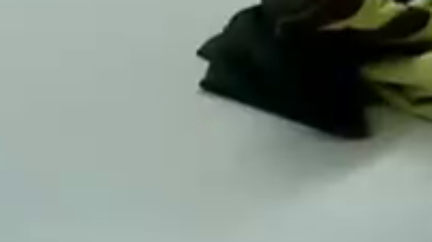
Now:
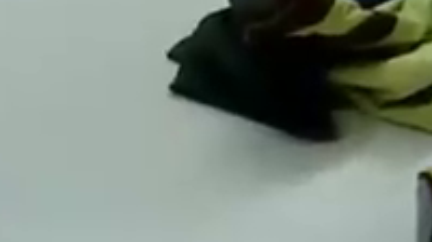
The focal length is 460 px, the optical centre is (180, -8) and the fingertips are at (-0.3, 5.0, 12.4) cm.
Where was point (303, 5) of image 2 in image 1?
out of view
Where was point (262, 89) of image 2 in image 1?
[294, 86]
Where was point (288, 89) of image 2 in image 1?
[320, 86]
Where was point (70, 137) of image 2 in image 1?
[89, 136]
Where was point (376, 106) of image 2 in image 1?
[409, 103]
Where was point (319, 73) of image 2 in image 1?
[352, 69]
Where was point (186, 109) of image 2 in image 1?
[217, 106]
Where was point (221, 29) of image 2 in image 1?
[252, 25]
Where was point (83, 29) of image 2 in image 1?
[107, 29]
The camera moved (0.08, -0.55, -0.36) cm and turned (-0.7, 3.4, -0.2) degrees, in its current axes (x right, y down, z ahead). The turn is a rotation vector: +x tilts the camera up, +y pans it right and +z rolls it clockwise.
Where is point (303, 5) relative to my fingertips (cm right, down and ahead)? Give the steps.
Same point in image 1: out of view, so can't triangulate
Depth ≈ 24.3 cm
Right of the camera = (x - centre x) * depth / focal length = (303 - 180) * 24.3 / 460 = 6.5 cm
Down from the camera = (y - centre y) * depth / focal length = (5 - (-8)) * 24.3 / 460 = 0.7 cm
Offset = (right, down, depth) - fingertips = (6.5, 0.7, 24.3) - (-0.3, 5.0, 12.4) = (6.8, -4.3, 11.9) cm
If I closed now, would that point be between the fingertips? no
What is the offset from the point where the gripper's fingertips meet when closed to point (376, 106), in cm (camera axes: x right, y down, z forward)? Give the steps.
Same point in image 1: (409, 103)
Lens distortion: too large to triangulate
Depth ≈ 25.0 cm
Right of the camera ≈ 11.7 cm
Down from the camera ≈ 6.8 cm
Offset = (right, down, depth) - fingertips = (11.7, 6.8, 25.0) - (-0.3, 5.0, 12.4) = (12.0, 1.8, 12.6) cm
If I closed now, would that point be between the fingertips? no
